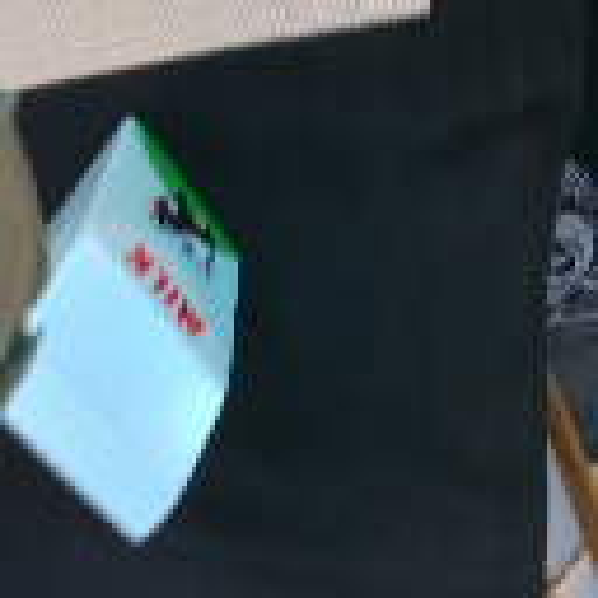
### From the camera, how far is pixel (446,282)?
About 7.3 in

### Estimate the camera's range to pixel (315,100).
About 6.5 in

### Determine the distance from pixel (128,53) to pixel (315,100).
About 2.1 in

